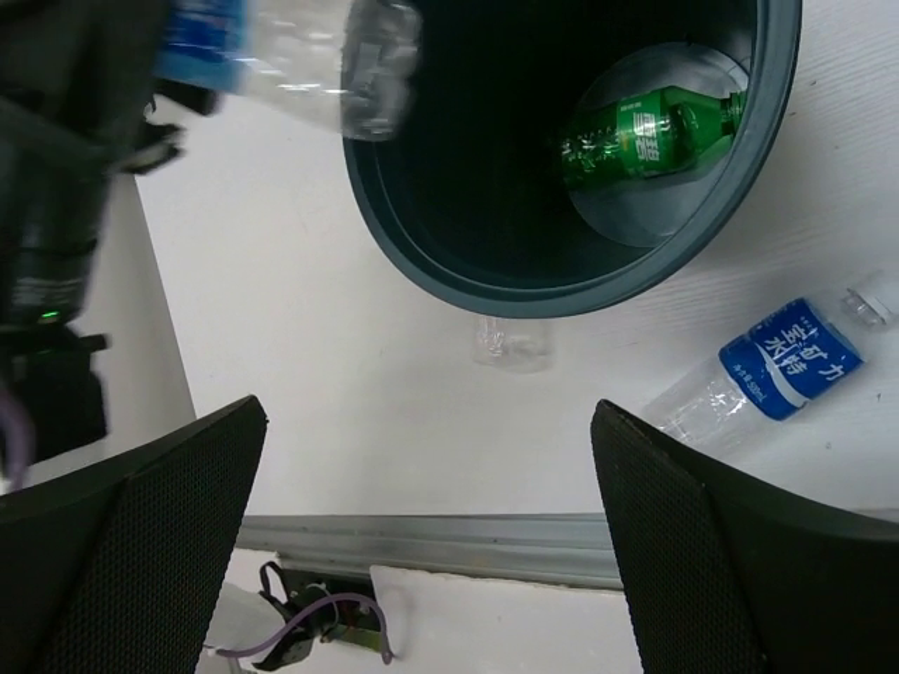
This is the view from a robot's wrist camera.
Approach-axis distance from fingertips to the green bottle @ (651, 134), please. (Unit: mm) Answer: 298 mm.
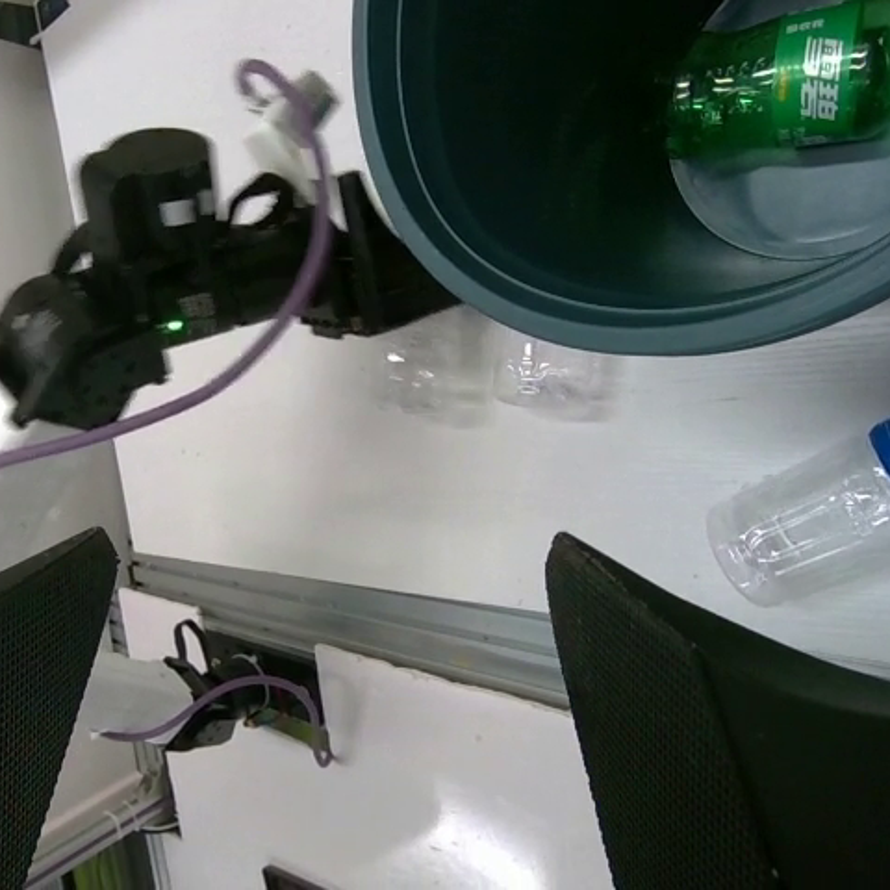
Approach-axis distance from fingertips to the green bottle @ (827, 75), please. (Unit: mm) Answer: 270 mm.
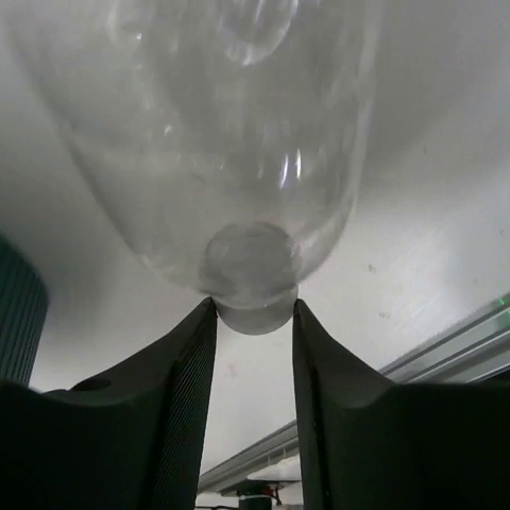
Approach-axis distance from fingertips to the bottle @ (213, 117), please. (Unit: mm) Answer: 36 mm.
